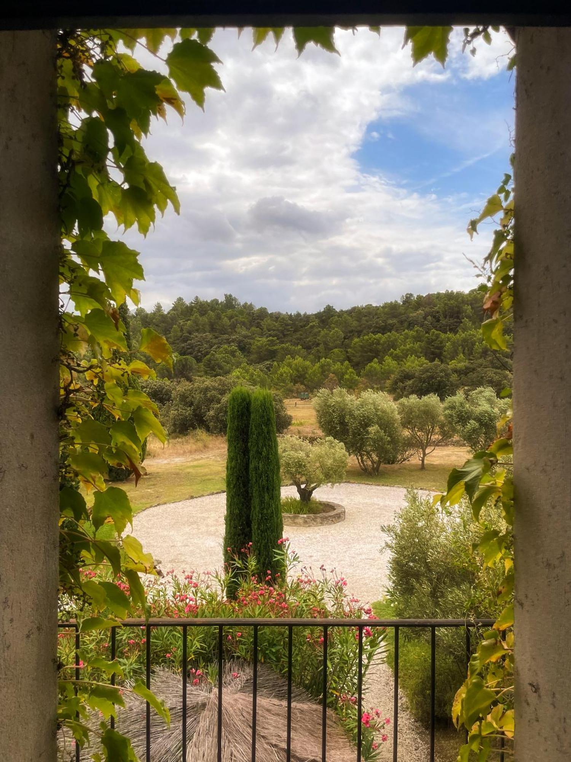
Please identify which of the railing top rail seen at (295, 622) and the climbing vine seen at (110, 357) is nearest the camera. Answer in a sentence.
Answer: From the camera's viewpoint, the closer of the railing top rail seen at (295, 622) and the climbing vine seen at (110, 357) is the climbing vine.
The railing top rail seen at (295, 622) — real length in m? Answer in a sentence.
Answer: A ruler laid along the railing top rail seen at (295, 622) would read about 1.49 meters.
